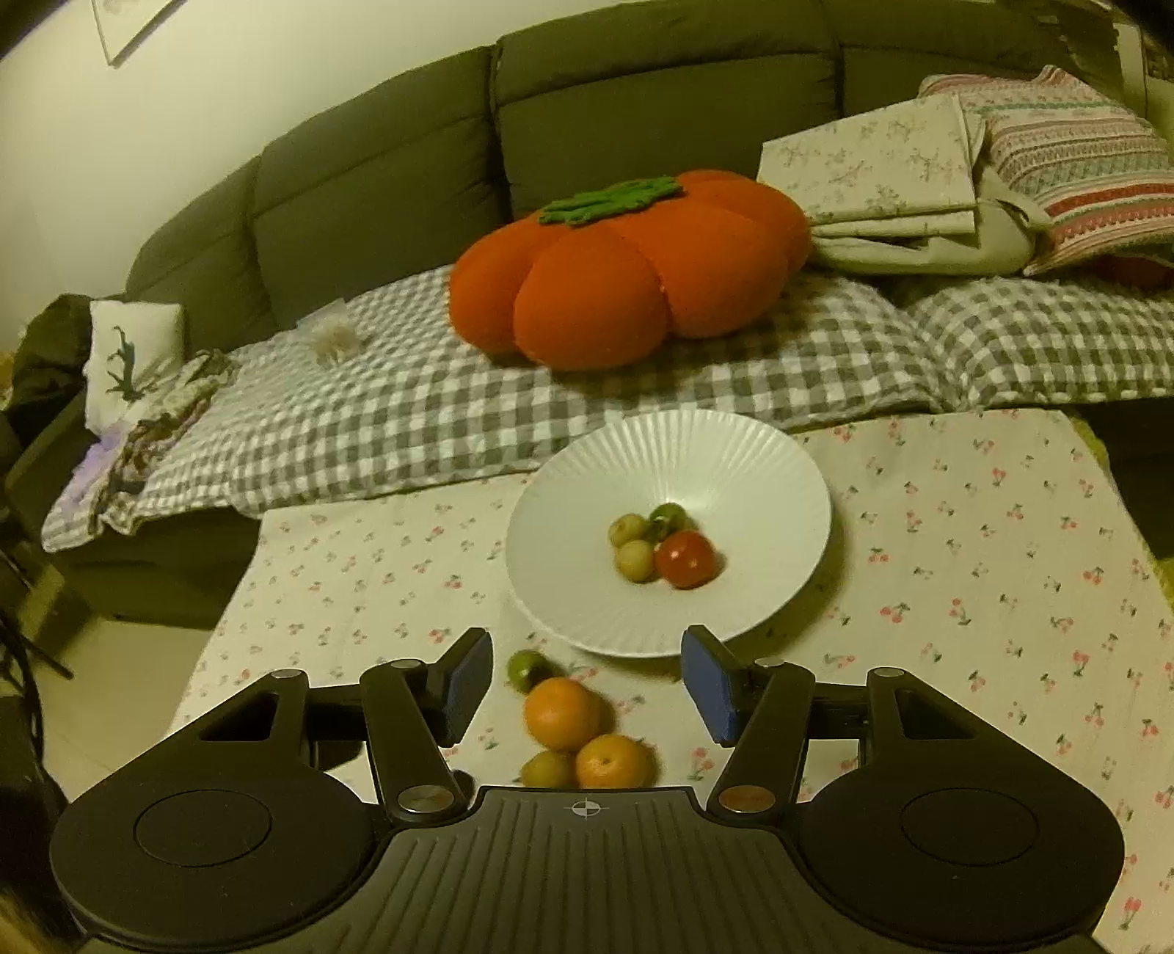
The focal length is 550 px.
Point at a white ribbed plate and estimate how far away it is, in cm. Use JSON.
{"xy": [756, 494], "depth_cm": 35.7}
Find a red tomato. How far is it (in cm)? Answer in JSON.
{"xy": [687, 561], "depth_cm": 32.2}
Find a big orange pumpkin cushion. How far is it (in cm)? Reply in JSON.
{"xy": [588, 289], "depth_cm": 39.6}
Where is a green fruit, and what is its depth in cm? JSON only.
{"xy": [552, 770], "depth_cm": 25.8}
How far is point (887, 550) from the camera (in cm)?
31.6
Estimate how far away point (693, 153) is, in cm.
70.0
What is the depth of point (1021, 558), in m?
0.271
